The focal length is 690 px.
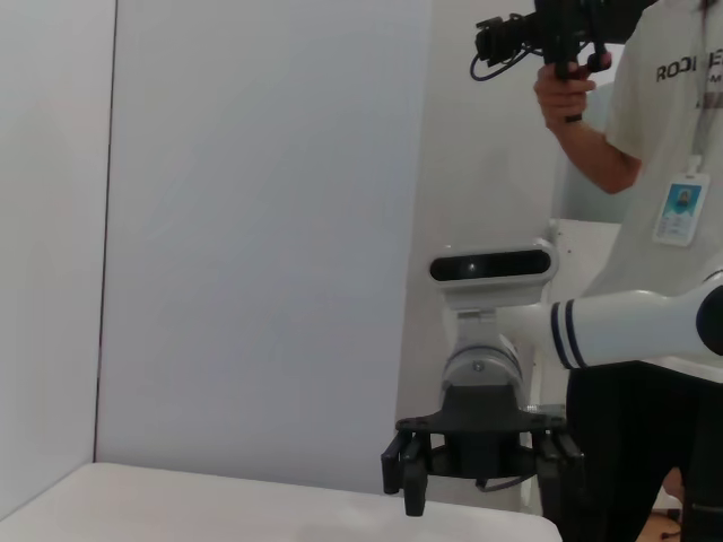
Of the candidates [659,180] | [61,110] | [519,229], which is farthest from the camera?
[519,229]

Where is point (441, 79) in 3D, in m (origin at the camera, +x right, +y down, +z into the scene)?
(0.226, -0.507, 1.798)

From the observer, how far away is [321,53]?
859 millimetres

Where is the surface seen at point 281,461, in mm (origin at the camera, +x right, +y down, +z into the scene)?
(-91, 235, 865)

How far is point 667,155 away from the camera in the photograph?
982 millimetres

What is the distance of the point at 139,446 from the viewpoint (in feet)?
2.877

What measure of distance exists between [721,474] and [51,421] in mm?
848

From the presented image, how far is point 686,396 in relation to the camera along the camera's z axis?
3.343 feet

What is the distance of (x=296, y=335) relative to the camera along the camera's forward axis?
0.860m

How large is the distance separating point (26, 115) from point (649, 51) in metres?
0.852

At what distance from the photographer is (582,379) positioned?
1.129 meters

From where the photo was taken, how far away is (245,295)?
86.4 cm

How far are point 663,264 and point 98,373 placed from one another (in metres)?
0.755

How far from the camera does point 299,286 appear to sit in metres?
0.861

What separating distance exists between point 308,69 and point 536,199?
1076mm

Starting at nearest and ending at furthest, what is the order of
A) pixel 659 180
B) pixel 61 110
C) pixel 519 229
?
pixel 61 110 → pixel 659 180 → pixel 519 229

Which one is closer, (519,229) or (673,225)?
(673,225)

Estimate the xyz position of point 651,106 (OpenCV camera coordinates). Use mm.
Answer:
(439, -248, 1026)

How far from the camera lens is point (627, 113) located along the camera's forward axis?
106.5cm

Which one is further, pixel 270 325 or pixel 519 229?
pixel 519 229

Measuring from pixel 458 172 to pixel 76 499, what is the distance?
1.302m

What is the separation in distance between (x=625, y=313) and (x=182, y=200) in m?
0.542
